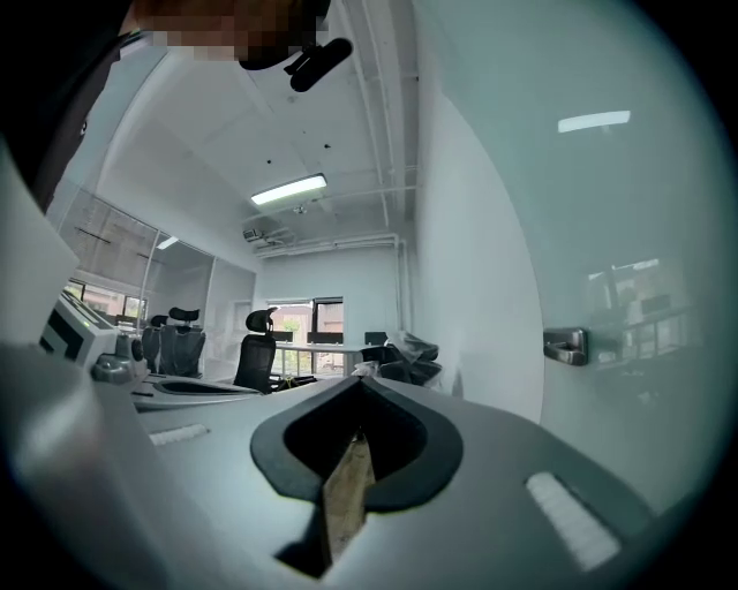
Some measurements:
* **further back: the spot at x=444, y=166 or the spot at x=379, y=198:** the spot at x=379, y=198
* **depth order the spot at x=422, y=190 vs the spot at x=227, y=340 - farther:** the spot at x=227, y=340
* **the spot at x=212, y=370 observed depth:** 8.5 feet
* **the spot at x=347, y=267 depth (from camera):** 12.4 feet
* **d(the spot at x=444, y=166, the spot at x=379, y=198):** 7.7 feet
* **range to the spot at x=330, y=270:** 12.7 feet
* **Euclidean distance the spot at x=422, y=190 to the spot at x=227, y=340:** 15.0 feet
